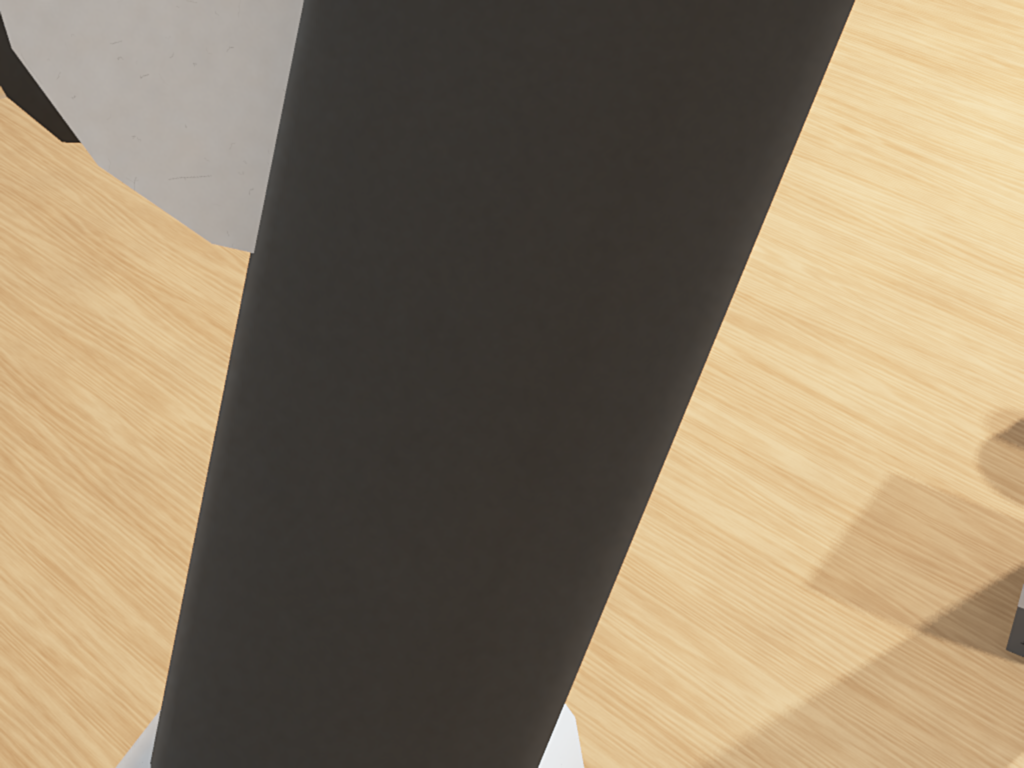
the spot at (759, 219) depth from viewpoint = 244 millimeters
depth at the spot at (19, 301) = 885 millimeters
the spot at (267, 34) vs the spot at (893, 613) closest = the spot at (267, 34)
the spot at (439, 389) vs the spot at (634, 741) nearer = the spot at (439, 389)
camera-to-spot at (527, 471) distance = 249 millimeters
